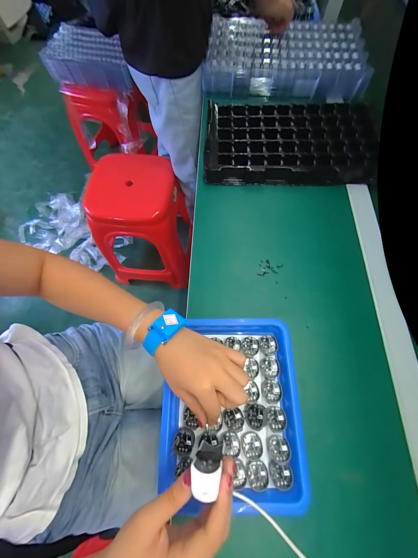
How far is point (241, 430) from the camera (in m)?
0.284
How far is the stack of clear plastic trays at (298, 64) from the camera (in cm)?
55.8
